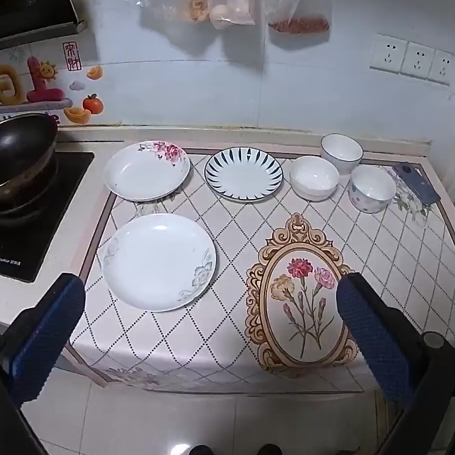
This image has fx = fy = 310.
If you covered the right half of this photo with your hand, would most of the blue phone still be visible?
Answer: No.
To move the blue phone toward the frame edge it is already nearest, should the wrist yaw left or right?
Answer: Left.
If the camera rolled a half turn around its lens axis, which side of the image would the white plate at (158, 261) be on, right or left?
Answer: Right.
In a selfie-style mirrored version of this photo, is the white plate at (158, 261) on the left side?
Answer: No.
